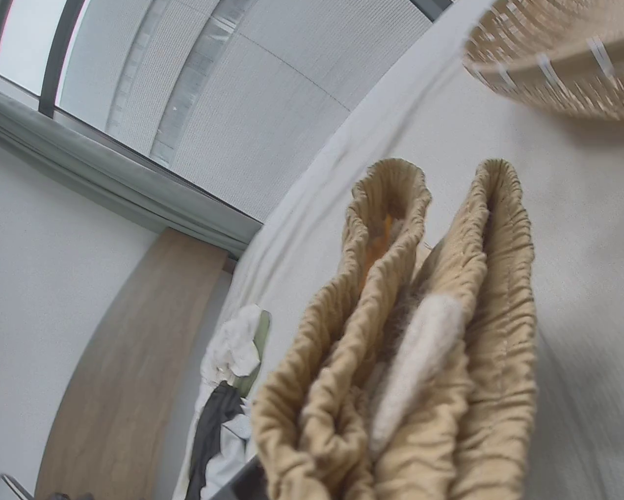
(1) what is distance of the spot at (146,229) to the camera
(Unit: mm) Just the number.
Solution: 1395
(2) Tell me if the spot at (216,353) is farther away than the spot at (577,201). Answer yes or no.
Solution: Yes
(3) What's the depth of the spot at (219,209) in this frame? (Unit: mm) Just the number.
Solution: 1340
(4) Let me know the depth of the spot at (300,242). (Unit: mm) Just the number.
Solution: 575
